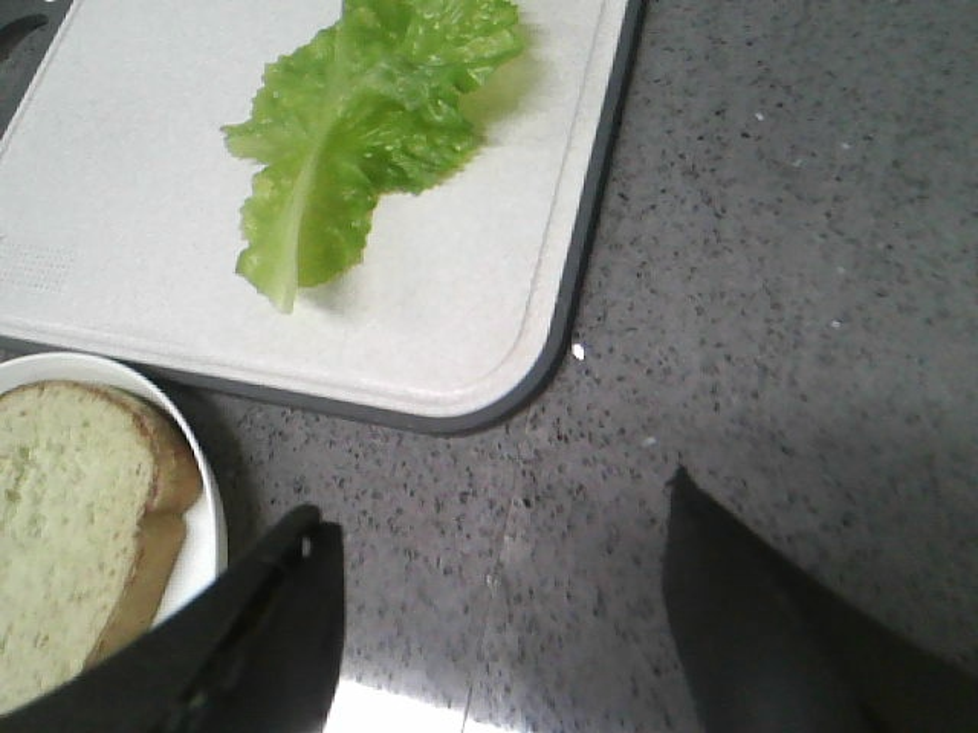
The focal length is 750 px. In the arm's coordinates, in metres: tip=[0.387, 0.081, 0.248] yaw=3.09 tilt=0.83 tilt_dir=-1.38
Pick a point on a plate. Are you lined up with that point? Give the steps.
Plate: at (202, 558)
Where the gripper would land if it went straight down: (617, 627)
Error right in the picture ≈ -0.142 m
Error up in the picture ≈ 0.028 m
Picture right, in the arm's axes = (cos(yaw), sin(yaw)) = (cos(3.09), sin(3.09)) = (-0.999, 0.052)
Picture up, in the arm's axes = (-sin(yaw), cos(yaw)) = (-0.052, -0.999)
Move = error right × picture right + error up × picture up = -0.142 × (-0.999, 0.052) + 0.028 × (-0.052, -0.999) = (0.140, -0.035) m
Goal = tip + move = (0.387, 0.081) + (0.140, -0.035) = (0.527, 0.046) m
Distance to move = √(0.140² + (-0.035)²) = 0.144 m
Lined up (within 0.02 m)? 0.144 ≥ 0.02, so no
